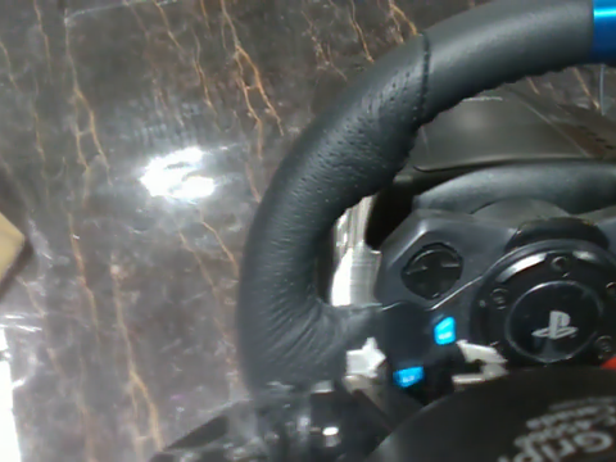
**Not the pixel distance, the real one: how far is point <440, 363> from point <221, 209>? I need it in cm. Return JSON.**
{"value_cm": 25}

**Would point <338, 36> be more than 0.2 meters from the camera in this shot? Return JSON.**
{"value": true}

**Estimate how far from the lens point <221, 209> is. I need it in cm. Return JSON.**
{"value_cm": 47}

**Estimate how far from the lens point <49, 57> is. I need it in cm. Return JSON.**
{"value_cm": 53}

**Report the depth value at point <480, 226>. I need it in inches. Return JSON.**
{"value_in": 10}

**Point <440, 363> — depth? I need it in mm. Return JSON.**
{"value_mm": 266}

